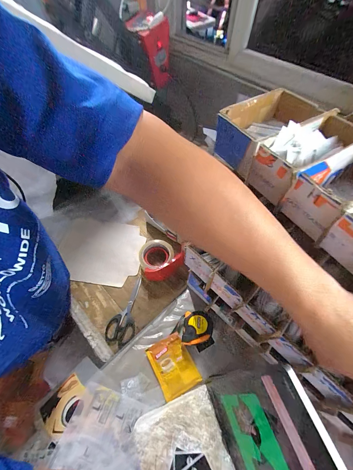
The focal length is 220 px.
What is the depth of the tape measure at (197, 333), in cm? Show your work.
Edge pixels: (199, 310), (199, 352)
True size across the view ≈ 9.8 cm
Size in the image = 352 - 310 = 42 px
Depth = focal length · true size / size in the image = 220 · 9.8 / 42 = 51.3 cm
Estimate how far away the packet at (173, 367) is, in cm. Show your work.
Edge pixels: (157, 342), (185, 393)
True size across the view ≈ 13.1 cm
Size in the image = √((185 - 157)² + (393 - 342)²) = 58 px
Depth = focal length · true size / size in the image = 220 · 13.1 / 58 = 49.7 cm
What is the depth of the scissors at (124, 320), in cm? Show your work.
Edge pixels: (142, 281), (104, 337)
True size across the view ≈ 17.9 cm
Size in the image = √((142 - 104)² + (337 - 281)²) = 68 px
Depth = focal length · true size / size in the image = 220 · 17.9 / 68 = 57.9 cm
